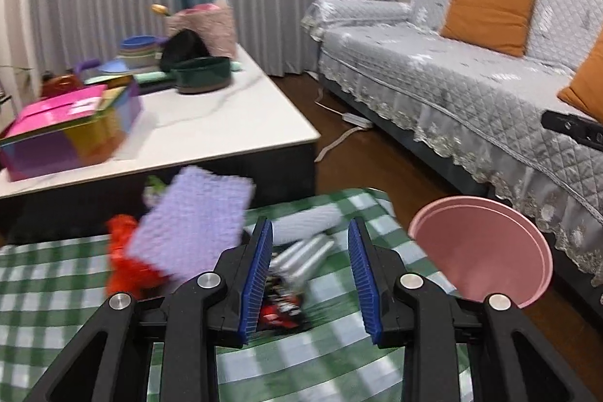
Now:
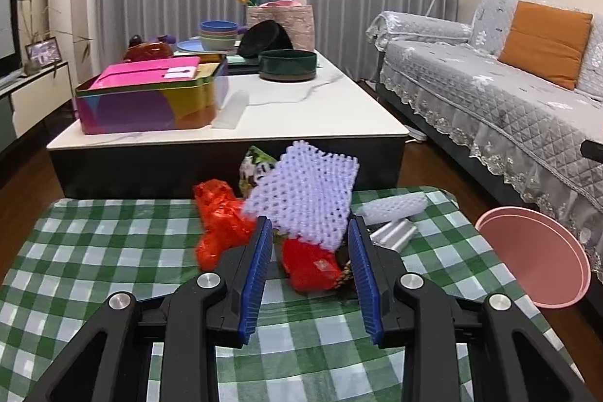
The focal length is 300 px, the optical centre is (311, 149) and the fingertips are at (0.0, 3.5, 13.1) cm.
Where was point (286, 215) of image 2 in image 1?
[168, 255]
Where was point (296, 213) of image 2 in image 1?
[178, 252]
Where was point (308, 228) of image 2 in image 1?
[189, 268]
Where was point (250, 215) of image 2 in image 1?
[136, 256]
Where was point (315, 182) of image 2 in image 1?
[202, 213]
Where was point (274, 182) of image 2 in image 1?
[159, 219]
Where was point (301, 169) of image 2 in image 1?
[188, 200]
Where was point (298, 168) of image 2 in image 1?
[185, 200]
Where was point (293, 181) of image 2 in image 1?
[178, 216]
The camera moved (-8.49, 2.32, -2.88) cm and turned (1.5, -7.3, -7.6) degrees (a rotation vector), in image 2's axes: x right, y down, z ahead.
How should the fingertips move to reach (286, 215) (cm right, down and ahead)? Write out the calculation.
Match in image 1: (168, 255)
Lens distortion: too large to triangulate
Depth: about 26.9 cm
Right of the camera = (x - centre x) * depth / focal length = (286 - 311) * 26.9 / 300 = -2.2 cm
Down from the camera = (y - centre y) * depth / focal length = (215 - 149) * 26.9 / 300 = 5.9 cm
Offset = (right, down, depth) - fingertips = (-2.2, 5.9, 26.9) - (0.0, 3.5, 13.1) = (-2.2, 2.4, 13.8) cm
If I closed now, would that point be between the fingertips? no
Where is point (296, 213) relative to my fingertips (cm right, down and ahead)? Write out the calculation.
Match in image 1: (178, 252)
Lens distortion: too large to triangulate
Depth: about 27.4 cm
Right of the camera = (x - centre x) * depth / focal length = (296 - 311) * 27.4 / 300 = -1.4 cm
Down from the camera = (y - centre y) * depth / focal length = (213 - 149) * 27.4 / 300 = 5.8 cm
Offset = (right, down, depth) - fingertips = (-1.4, 5.8, 27.4) - (0.0, 3.5, 13.1) = (-1.4, 2.3, 14.3) cm
If I closed now, would that point be between the fingertips? no
